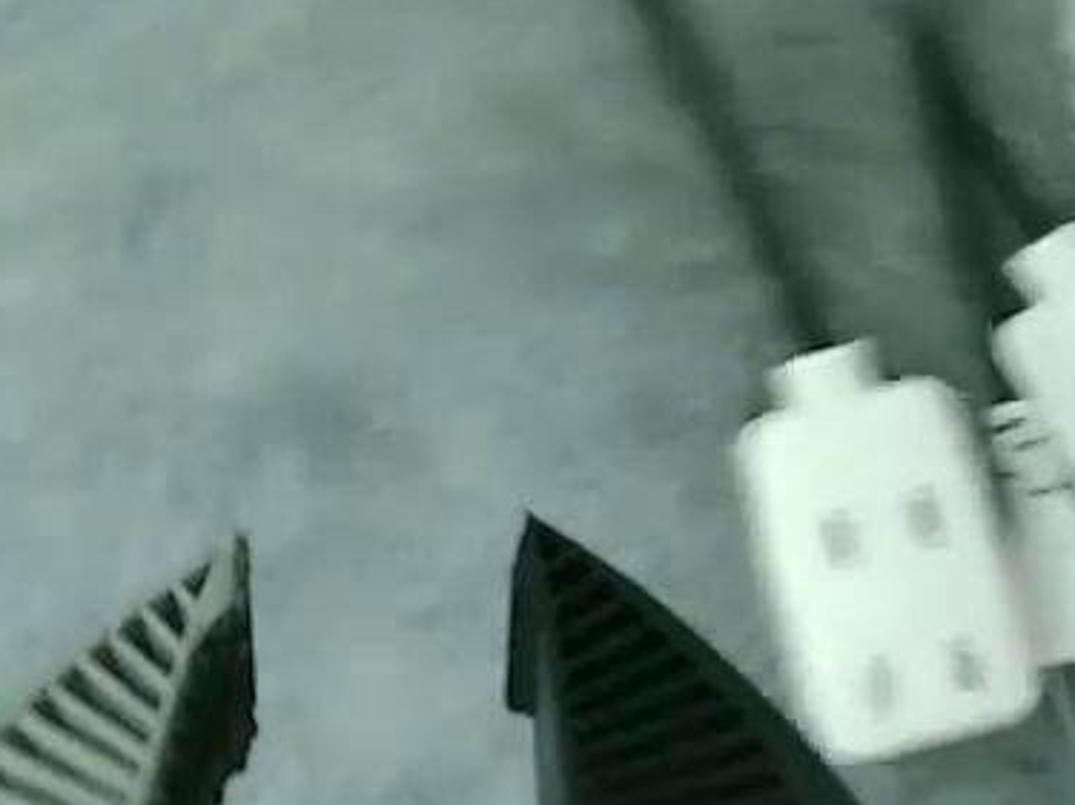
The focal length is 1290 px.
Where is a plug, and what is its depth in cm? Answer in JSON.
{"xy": [890, 582], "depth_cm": 19.1}
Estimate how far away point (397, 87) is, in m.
0.222
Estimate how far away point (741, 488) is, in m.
0.214
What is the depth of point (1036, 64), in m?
0.208
